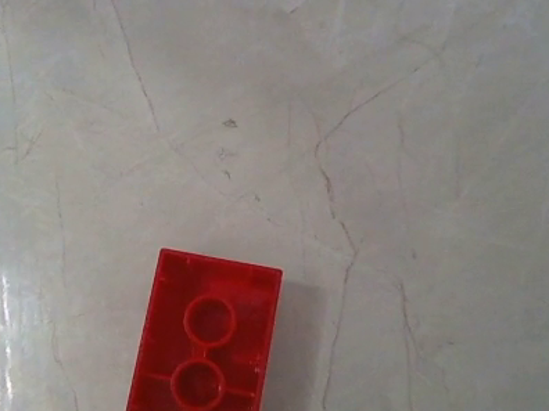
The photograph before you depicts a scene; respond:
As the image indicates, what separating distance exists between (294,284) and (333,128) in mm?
51

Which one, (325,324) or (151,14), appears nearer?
(325,324)

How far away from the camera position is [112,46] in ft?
0.580

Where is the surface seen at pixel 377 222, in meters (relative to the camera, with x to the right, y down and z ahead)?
(0.031, 0.005, 0.166)

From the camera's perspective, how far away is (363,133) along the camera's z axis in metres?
0.173

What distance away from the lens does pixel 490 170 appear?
173 millimetres

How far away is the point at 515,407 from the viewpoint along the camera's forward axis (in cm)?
15.3

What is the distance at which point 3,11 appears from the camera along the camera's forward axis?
178 millimetres

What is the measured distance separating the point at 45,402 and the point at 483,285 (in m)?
0.130

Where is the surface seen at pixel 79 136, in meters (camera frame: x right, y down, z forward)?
(-0.060, -0.021, 0.167)

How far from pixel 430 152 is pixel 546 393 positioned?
0.254ft

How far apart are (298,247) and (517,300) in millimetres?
66

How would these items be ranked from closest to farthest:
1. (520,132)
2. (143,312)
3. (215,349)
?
(215,349)
(143,312)
(520,132)

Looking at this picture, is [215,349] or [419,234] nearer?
[215,349]

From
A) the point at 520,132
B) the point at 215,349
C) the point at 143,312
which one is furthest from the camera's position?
the point at 520,132

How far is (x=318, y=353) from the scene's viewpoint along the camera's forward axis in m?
0.153

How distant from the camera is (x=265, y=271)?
5.37 inches

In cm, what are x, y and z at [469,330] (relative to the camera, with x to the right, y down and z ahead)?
(5.6, 3.6, 15.8)

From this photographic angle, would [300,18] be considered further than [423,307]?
Yes

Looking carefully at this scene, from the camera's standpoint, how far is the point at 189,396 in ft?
0.423

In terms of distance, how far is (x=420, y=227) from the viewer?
0.166 meters

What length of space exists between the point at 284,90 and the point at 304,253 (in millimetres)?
53

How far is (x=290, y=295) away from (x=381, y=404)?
0.040m
